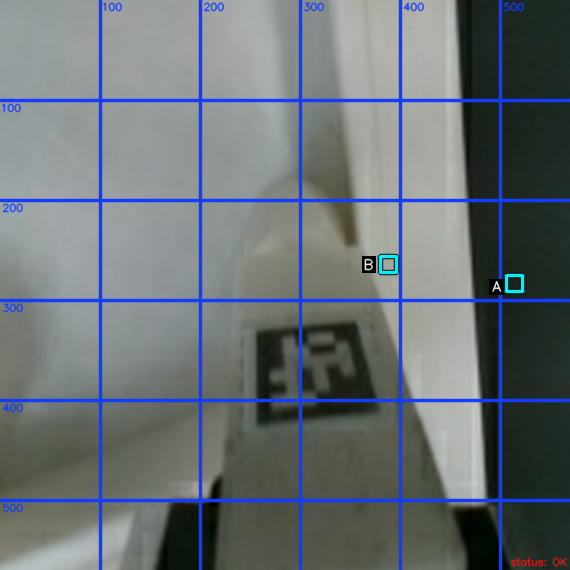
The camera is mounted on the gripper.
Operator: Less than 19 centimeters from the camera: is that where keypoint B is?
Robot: yes
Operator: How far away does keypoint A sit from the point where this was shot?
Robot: approx. 16.1 centimeters
